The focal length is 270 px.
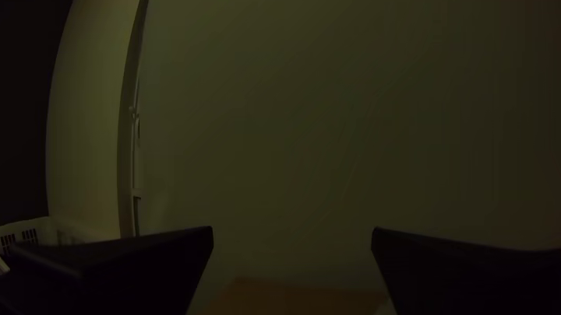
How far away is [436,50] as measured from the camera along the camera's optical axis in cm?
52.8

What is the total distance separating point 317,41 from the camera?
1.924ft

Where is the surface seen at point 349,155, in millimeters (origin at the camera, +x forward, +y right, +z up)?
(578, 150, 5)

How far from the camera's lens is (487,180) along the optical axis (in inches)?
20.08

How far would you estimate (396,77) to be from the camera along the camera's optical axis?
1.813 feet

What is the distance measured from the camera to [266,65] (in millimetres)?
611

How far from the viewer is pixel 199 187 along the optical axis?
64.7 centimetres

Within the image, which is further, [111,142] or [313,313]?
[111,142]

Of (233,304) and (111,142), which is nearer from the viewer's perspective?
(233,304)

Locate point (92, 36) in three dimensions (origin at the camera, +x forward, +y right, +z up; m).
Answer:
(0.721, -0.683, 0.442)

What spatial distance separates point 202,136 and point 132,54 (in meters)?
0.371

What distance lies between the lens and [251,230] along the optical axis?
0.624m

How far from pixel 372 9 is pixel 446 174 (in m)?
0.433

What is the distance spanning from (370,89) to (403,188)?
236mm

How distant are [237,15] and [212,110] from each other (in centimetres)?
25.9

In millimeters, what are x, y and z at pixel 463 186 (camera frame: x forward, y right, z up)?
(525, 430, -65)

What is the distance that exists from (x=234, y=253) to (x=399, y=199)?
0.413 meters

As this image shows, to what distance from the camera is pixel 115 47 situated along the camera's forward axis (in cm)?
69.1

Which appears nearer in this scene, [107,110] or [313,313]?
[313,313]

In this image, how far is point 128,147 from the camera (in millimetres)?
729

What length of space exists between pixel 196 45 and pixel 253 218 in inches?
18.56
